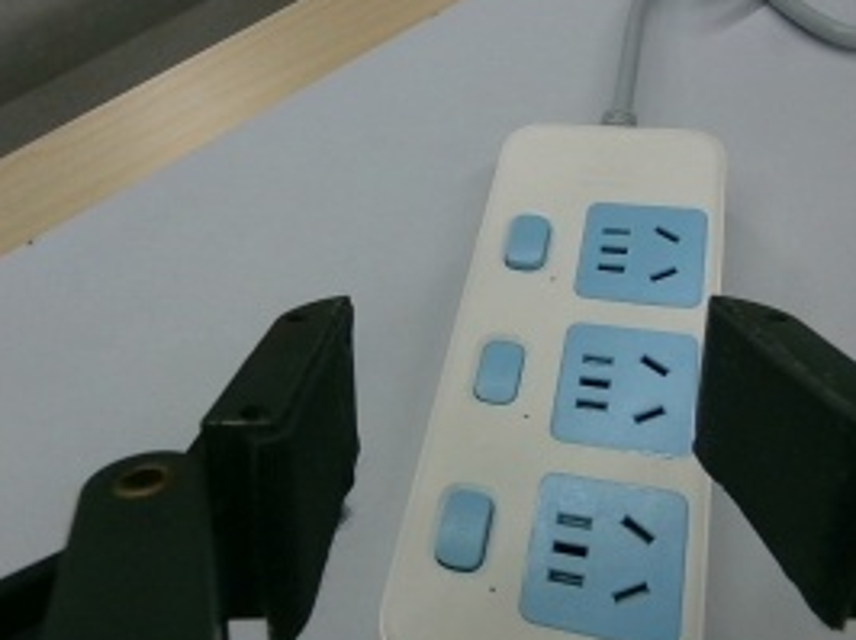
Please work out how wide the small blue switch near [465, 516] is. 0.012 m
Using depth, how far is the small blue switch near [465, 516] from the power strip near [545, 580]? 0.023 m
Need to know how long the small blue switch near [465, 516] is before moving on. 0.019 m
